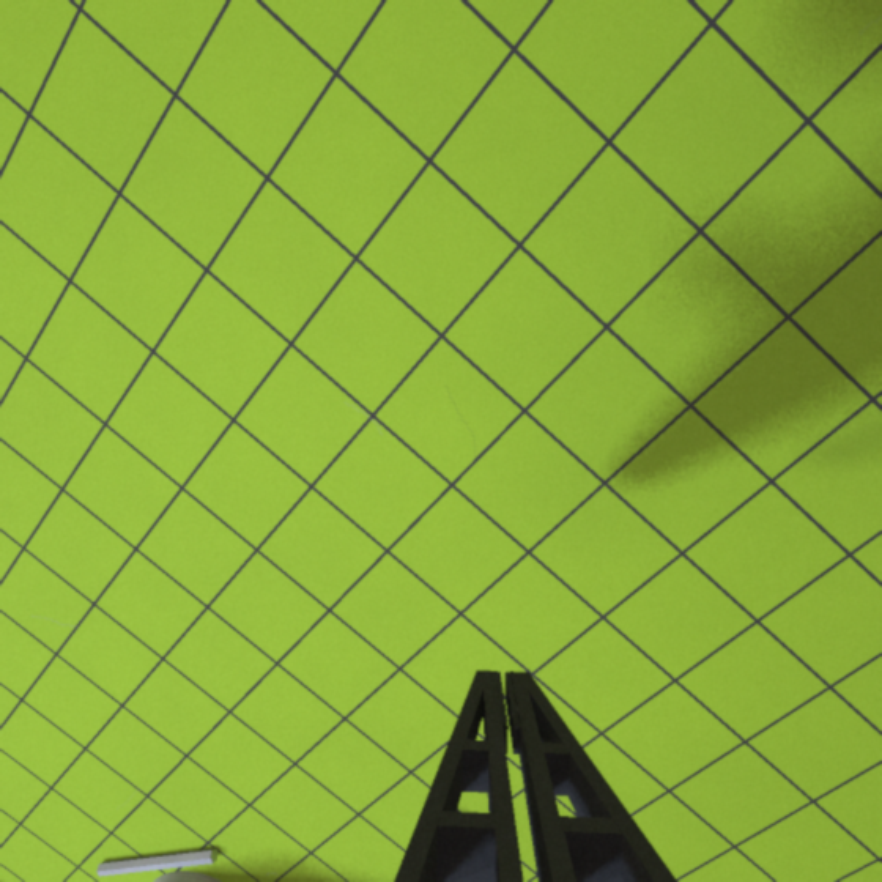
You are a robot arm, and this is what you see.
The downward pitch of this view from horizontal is 71 degrees.
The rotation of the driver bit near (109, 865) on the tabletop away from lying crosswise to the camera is 19 degrees.
